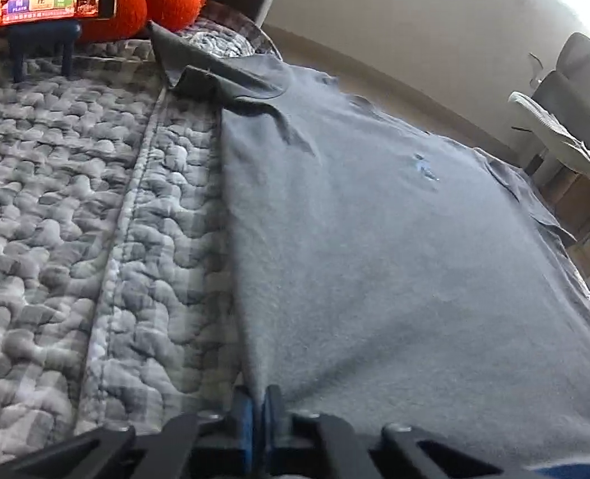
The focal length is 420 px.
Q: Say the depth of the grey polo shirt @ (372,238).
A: 31.3 cm
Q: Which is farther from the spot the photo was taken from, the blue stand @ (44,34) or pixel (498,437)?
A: the blue stand @ (44,34)
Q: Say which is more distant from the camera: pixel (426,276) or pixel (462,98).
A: pixel (462,98)
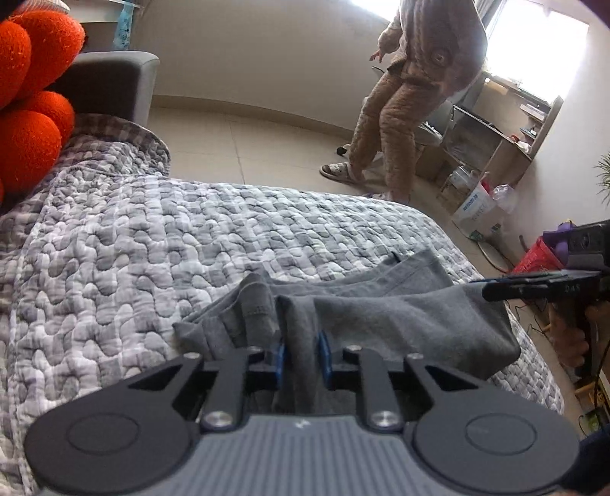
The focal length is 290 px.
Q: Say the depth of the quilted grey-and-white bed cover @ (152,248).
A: 22.5 cm
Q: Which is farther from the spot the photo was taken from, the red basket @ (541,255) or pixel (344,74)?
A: pixel (344,74)
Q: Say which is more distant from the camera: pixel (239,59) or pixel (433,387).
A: pixel (239,59)
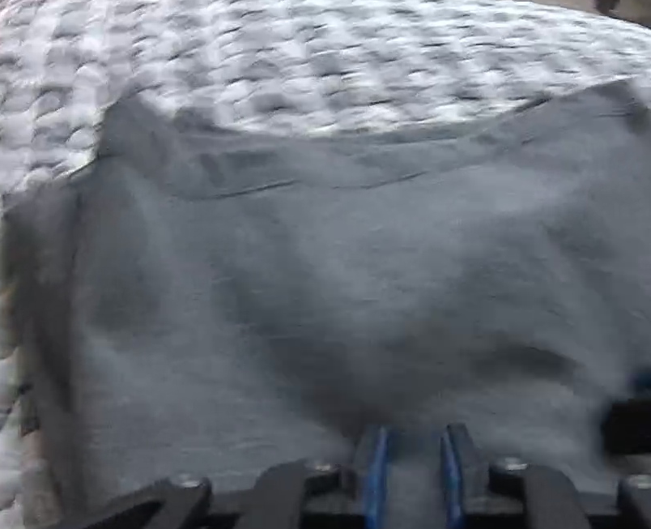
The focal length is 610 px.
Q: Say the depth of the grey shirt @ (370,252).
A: 20.3 cm
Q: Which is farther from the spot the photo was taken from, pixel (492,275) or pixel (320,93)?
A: pixel (320,93)
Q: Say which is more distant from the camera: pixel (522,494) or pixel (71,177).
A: pixel (71,177)
